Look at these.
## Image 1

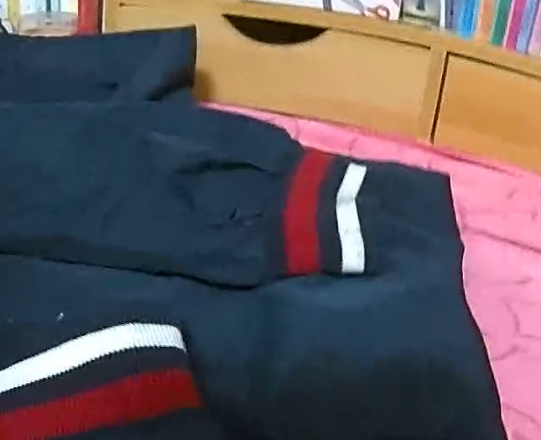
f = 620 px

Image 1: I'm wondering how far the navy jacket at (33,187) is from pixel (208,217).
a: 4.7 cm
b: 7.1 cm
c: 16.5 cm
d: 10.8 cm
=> b
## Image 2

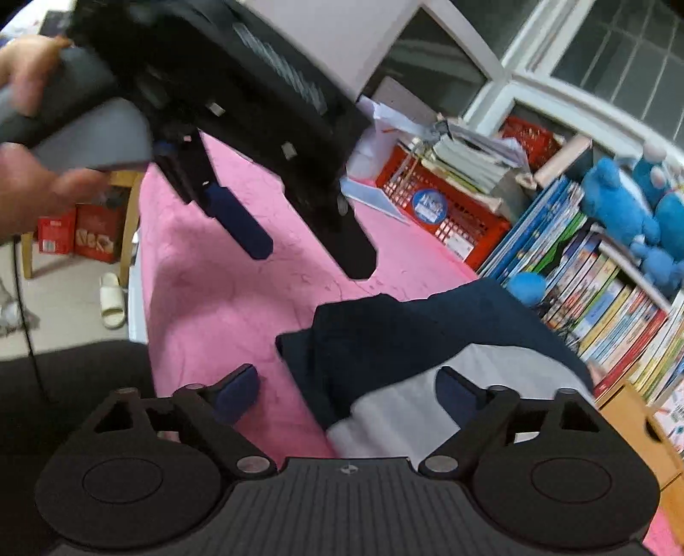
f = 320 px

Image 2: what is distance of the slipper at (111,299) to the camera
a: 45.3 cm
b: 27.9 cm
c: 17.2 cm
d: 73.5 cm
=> d
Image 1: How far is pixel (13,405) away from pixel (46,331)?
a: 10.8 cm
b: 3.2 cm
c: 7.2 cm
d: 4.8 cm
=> b
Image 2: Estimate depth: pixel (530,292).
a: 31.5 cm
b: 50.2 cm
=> b
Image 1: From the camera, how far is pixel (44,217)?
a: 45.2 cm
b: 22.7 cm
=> b
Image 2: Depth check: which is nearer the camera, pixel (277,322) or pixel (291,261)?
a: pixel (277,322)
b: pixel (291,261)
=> a
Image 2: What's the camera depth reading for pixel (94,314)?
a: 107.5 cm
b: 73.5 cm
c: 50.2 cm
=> b
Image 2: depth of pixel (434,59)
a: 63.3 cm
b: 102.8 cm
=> a
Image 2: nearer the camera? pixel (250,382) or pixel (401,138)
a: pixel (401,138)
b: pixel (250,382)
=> b
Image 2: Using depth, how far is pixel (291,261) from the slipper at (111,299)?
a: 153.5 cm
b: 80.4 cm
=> b
